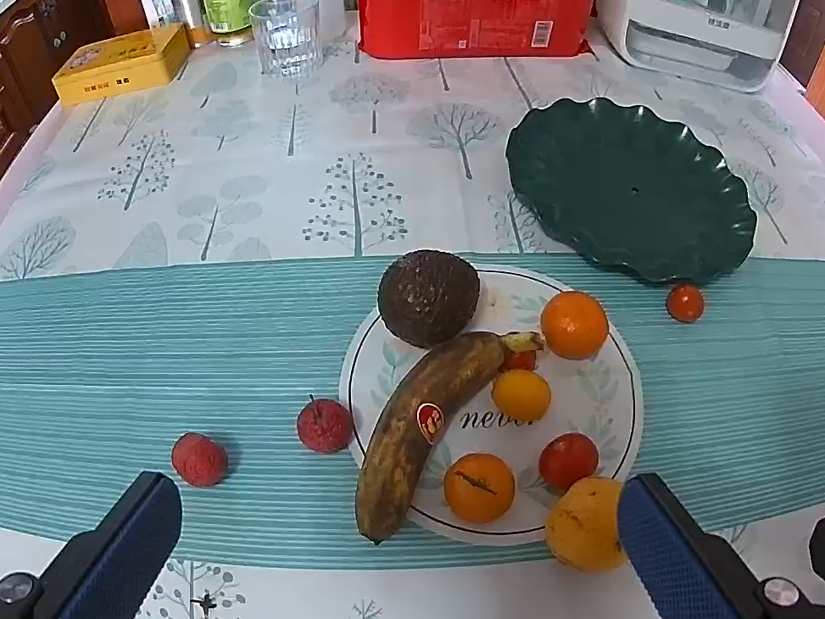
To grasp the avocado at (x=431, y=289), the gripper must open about 6 centimetres.
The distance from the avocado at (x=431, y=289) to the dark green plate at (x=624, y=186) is 25 centimetres.
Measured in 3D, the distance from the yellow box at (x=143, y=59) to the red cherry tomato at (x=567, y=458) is 64 centimetres.
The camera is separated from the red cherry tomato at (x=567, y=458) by 28 centimetres.
